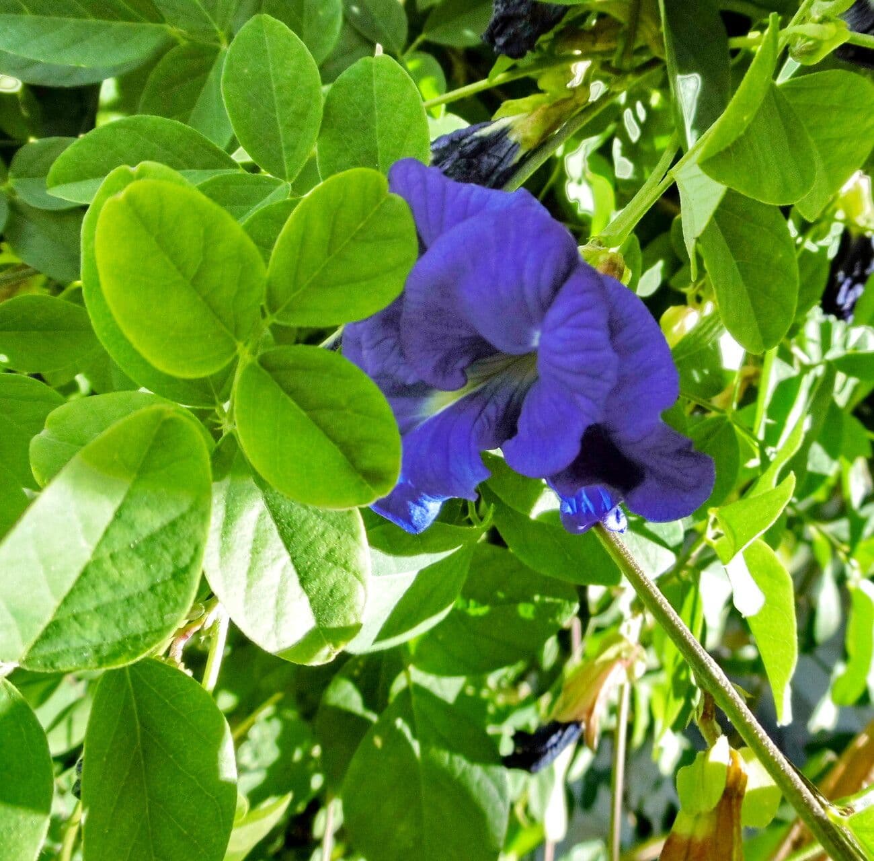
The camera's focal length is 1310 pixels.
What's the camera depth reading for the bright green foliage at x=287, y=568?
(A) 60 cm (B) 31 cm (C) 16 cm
(C) 16 cm
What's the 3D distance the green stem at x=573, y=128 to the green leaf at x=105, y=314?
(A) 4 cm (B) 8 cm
(B) 8 cm
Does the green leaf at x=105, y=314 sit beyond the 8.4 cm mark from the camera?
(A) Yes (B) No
(A) Yes
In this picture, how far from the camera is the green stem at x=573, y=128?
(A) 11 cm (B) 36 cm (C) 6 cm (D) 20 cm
(D) 20 cm
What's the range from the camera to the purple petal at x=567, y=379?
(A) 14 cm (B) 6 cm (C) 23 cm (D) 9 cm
(A) 14 cm
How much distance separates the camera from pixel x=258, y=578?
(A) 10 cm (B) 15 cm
(B) 15 cm
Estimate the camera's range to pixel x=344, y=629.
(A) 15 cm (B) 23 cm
(A) 15 cm
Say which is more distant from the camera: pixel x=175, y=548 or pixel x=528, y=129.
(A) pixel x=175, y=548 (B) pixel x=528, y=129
(B) pixel x=528, y=129
